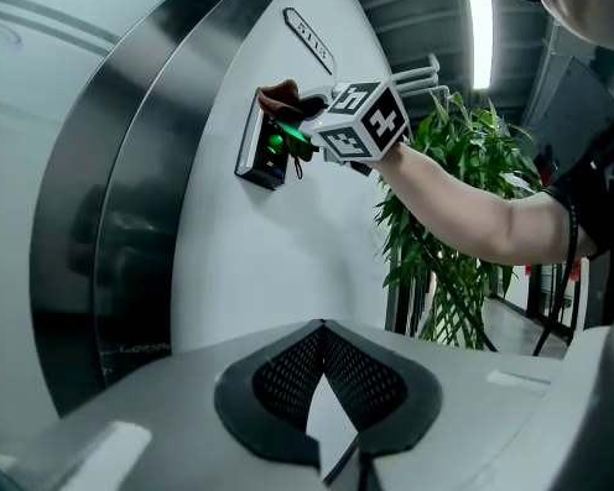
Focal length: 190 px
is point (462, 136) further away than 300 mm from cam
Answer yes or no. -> yes
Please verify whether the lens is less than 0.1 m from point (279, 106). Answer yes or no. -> no
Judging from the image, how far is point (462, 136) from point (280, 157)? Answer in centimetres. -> 52 cm
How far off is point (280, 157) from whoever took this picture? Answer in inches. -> 12 in
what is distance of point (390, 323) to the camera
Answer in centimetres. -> 112 cm
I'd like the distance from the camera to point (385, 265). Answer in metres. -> 0.91 m
